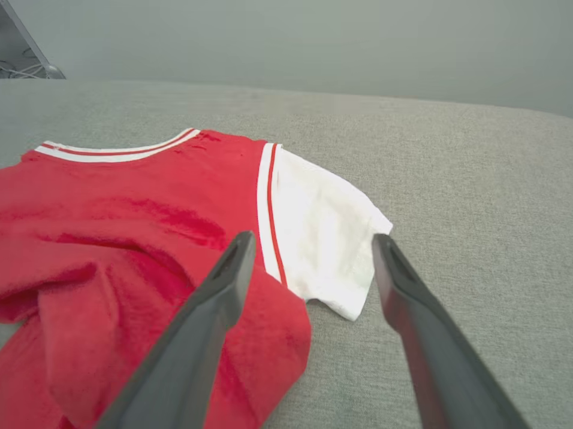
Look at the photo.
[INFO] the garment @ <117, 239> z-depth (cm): 18.9
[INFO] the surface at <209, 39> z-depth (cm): 56.3
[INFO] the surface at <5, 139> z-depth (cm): 33.3
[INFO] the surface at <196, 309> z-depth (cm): 7.5
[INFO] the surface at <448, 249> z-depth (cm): 21.8
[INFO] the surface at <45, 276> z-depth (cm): 15.9
